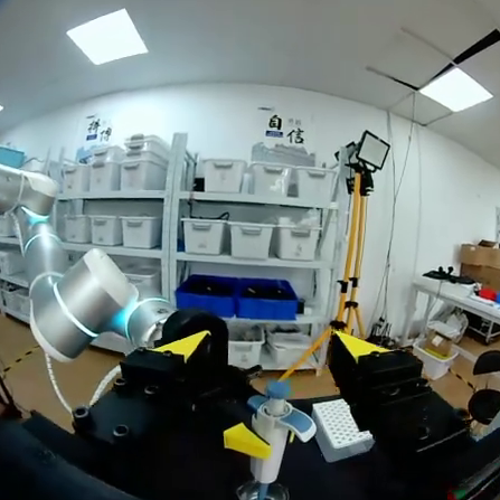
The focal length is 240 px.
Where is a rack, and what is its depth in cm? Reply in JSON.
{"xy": [177, 195], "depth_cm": 147.3}
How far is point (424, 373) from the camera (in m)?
1.597
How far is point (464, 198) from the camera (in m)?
2.416
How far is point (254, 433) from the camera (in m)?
0.148
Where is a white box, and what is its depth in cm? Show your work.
Pixel: (250, 237)
Opposite edges: (231, 239), (269, 242)
Size in the image = sqrt((269 - 231)**2 + (242 - 239)**2) = 38 px
Real size ~ 24.3 cm
Depth = focal length * real size / size in the image = 240 * 24.3 / 38 = 153.5 cm
